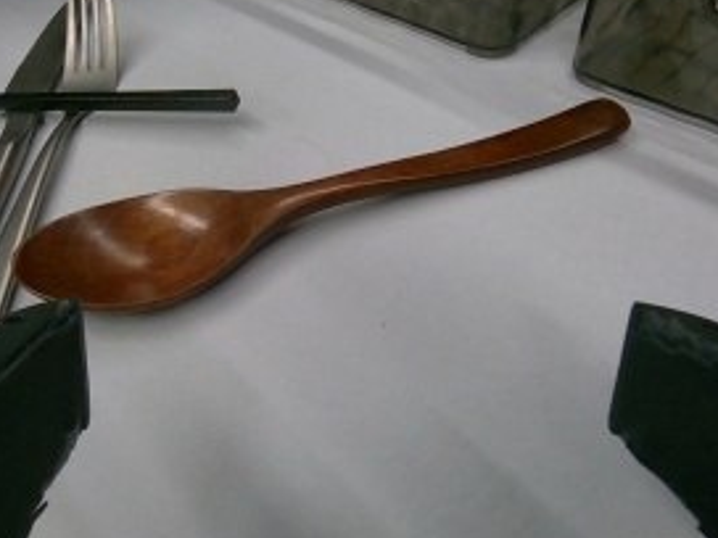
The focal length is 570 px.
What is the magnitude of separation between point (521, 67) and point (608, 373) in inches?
4.66

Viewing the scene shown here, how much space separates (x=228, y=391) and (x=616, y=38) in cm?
15.7

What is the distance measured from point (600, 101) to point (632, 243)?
52mm

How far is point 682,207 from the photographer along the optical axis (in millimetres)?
164

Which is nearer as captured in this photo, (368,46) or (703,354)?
(703,354)

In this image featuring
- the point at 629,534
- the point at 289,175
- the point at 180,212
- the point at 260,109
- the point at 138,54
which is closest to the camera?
the point at 629,534

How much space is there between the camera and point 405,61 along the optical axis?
215 millimetres

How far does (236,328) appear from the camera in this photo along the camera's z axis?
0.484ft

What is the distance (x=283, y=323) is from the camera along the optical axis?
148mm

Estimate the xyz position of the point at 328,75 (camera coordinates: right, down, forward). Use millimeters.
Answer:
(-12, -72, 215)

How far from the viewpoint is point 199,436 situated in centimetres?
13.0

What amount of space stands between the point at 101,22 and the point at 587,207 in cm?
21.8

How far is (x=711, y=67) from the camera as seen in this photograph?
0.572 feet

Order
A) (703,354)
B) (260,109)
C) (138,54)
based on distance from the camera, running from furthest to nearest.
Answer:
(138,54), (260,109), (703,354)

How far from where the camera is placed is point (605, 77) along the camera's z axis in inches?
7.69

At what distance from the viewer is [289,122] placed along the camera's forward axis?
199mm

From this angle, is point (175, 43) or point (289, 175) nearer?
point (289, 175)

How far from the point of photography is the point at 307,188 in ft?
0.531

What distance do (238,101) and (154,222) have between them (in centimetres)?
6.5

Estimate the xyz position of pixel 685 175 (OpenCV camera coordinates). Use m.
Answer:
(0.090, -0.026, 0.172)

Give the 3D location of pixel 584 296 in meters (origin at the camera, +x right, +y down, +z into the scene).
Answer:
(0.054, 0.007, 0.148)

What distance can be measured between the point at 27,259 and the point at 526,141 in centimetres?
14.6
